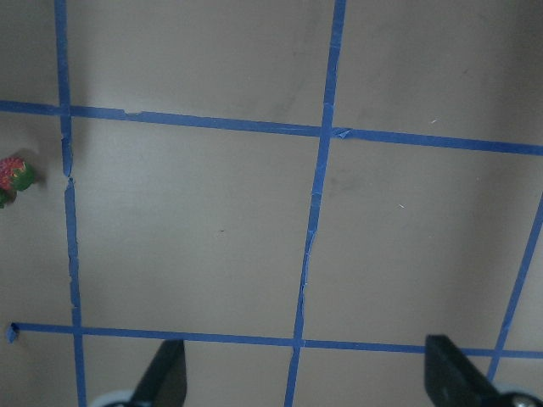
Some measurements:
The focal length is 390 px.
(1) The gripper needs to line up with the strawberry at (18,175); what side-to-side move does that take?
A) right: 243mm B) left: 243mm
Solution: B
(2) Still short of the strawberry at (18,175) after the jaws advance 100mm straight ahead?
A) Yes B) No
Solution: A
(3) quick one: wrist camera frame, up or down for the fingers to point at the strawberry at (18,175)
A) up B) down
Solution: A
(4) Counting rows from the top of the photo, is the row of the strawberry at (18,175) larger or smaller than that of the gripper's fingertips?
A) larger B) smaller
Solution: B
